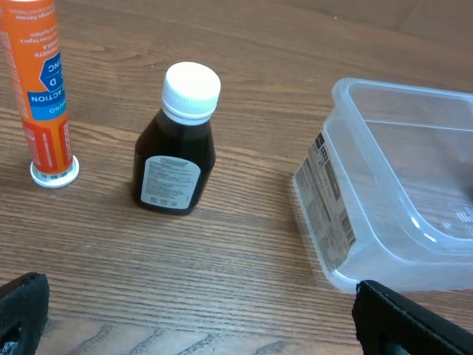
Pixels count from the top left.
Operator: If the orange tube at 25,18 should be pushed toward the white cap at 191,90, do the fingers go on its right or left side in the camera image?
Robot: Left.
Operator: To drag a cursor across this photo from the white cap at 191,90 to the orange tube at 25,18, which way would you move the mouse, right or left?
Robot: Left.
